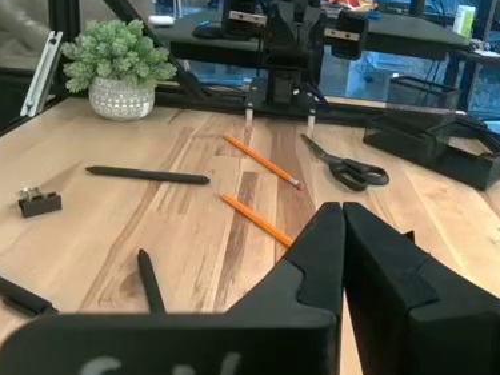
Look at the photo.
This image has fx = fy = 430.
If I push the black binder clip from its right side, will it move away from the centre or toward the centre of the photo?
away from the centre
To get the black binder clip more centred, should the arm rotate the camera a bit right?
no
